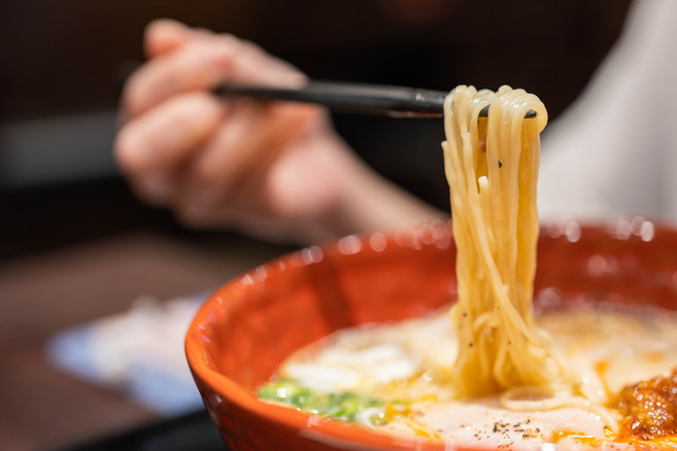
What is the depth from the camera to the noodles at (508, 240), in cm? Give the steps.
Opposite edges: (504, 85), (519, 394)
Real size across the line of sight ≈ 9.5 cm
Apparent size = √((519 - 504)² + (394 - 85)²) = 309 px
Focal length ≈ 1540 px
Depth = focal length · real size / apparent size = 1540 · 9.5 / 309 = 47.3 cm
